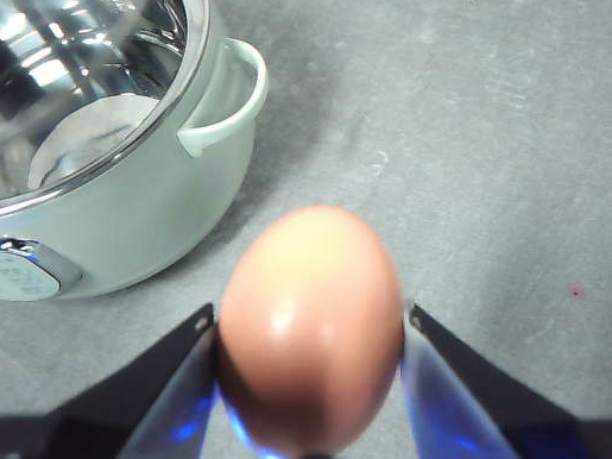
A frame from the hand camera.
### Point (x=423, y=404) and point (x=508, y=92): how much farther off is the second one, in centimeters?
31.1 cm

### Which is farther out, point (x=212, y=352) or point (x=601, y=48)?
Point (x=601, y=48)

### What distance is the brown-orange egg located at (x=311, y=328) from the camera at, in centimeters?
10.5 cm

### From the camera, how far is point (x=200, y=445), in centimeters?
11.2 cm

### Guess how far point (x=516, y=397) is from the lens. Answer in centimeters.
8.7 cm

### Has point (x=245, y=183) got more than 20 cm of space between it and the camera? (Y/N)
Y

### Measure point (x=423, y=404) to the brown-orange egg located at (x=311, y=328), straight line. Answer in centimeters.
2.8 cm

### What is the Euclidean distance between point (x=200, y=445) and point (x=245, y=183), in centimeters?
31.5 cm

